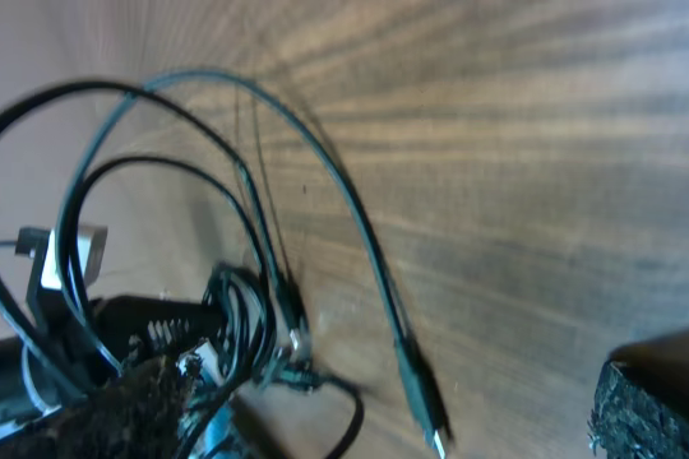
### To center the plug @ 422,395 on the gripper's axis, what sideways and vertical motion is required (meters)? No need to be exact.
It's 0.01 m to the right and 0.05 m down.

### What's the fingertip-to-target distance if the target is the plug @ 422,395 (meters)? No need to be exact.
0.07 m in a straight line.

